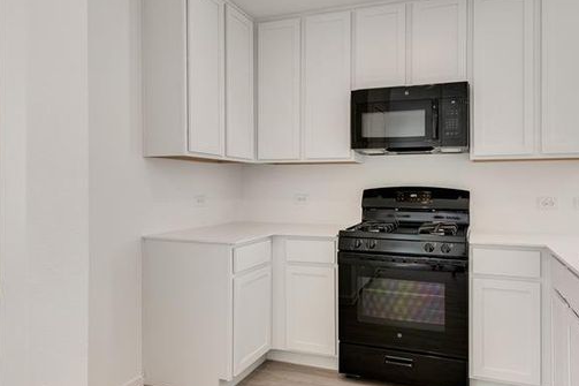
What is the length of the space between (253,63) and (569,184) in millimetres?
2416

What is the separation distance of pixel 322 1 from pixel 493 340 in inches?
96.6

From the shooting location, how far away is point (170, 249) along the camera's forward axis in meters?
2.61

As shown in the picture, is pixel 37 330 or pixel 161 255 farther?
pixel 161 255

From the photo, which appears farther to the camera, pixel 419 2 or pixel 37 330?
pixel 419 2

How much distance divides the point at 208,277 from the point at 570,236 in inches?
88.8

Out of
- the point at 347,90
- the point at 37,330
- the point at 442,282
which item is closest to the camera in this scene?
the point at 37,330

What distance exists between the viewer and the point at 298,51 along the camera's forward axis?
10.2ft

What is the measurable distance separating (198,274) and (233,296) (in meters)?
0.24

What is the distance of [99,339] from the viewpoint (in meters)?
2.41

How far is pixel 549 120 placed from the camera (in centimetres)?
239

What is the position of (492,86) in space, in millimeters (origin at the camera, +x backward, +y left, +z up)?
(-2534, -1307, 677)

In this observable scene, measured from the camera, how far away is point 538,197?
106 inches

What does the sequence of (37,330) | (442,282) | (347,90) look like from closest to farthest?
(37,330)
(442,282)
(347,90)

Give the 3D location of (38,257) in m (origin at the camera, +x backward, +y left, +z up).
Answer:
(-1.19, 0.66, -0.17)

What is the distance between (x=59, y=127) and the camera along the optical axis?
1232mm

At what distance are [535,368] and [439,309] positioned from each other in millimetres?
600

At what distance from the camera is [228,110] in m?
2.91

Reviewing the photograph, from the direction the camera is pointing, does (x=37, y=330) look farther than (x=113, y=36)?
No

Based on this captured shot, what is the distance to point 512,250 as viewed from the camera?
2270 mm

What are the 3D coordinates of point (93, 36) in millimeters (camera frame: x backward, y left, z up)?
(-2360, 1031, 843)

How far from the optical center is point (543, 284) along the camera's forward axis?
7.18ft

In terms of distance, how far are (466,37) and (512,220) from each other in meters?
1.28
